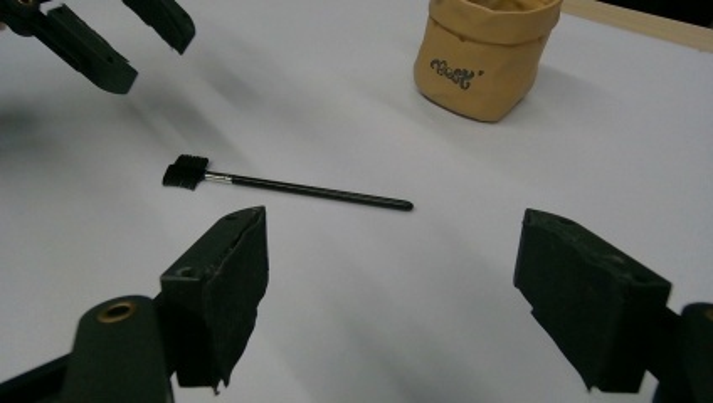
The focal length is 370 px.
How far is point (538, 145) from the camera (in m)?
0.235
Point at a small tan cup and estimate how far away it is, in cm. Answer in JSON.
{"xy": [486, 36], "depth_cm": 20.9}
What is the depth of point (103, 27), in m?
0.398
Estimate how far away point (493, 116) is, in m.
0.247
